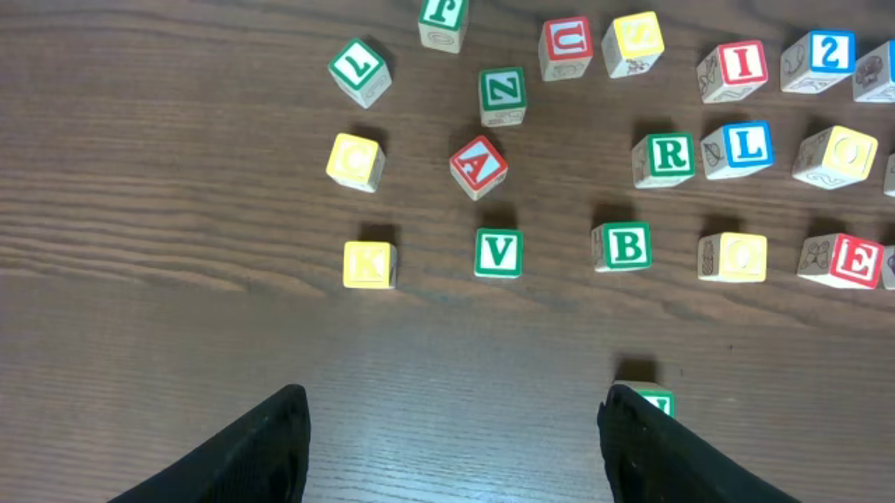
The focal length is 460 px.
Question: Tell me how much farther the gripper must advance to line up with the yellow cube near (371, 257).
Answer: 7.7 inches.

Question: Tell me how much farther the gripper must advance to line up with the red-lettered cube near (480, 168).
Answer: 8.9 inches.

Question: Tell me how much farther the gripper must advance to line up with the small wooden cube near (834, 161).
Answer: 8.7 inches.

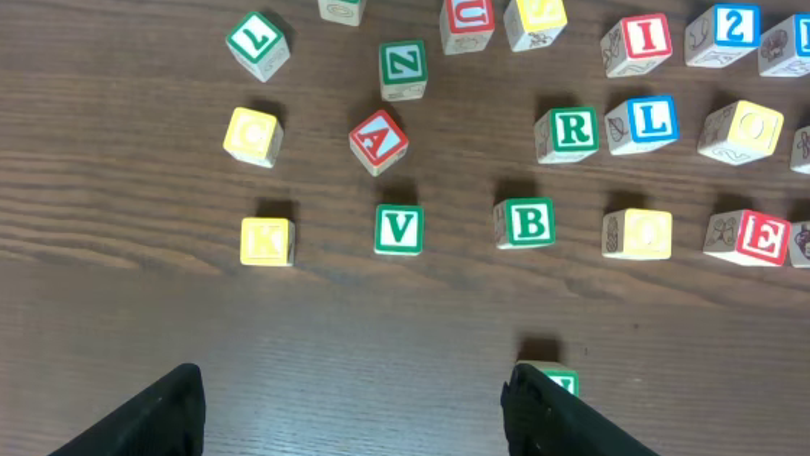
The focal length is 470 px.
Question: Tell me how much farther the gripper must advance to line up with the small wooden cube near (744, 125).
Answer: 9.0 inches.

Question: Tell me how much farther the gripper must advance to line up with the yellow block near (541, 7).
Answer: 10.9 inches.

Question: Tell me how much farther the gripper must advance to line up with the yellow cube near (268, 233).
Answer: 7.9 inches.

